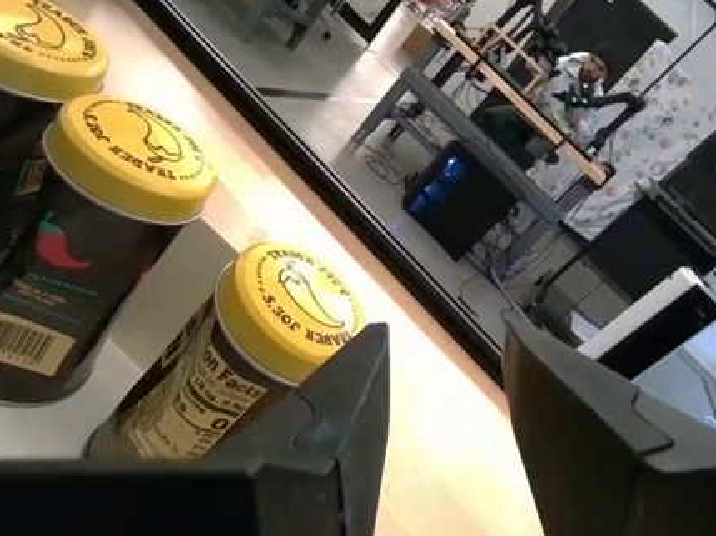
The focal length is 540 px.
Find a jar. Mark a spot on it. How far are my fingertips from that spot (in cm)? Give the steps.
Where the fingertips would meet: pixel (455, 347), depth ≈ 10.9 cm
Jar: pixel (129, 182), depth ≈ 15.4 cm
Ahead = object depth - fingertip depth = 15.4 - 10.9 = 4.5 cm
Right of the fingertips ≈ -8.9 cm
Down from the fingertips ≈ -3.9 cm
Distance = √(ahead² + right² + down²) = √(4.5² + (-8.9)² + (-3.9)²) = 10.7 cm
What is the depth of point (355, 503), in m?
0.07
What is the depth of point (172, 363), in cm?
17.5
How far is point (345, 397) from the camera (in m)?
0.07
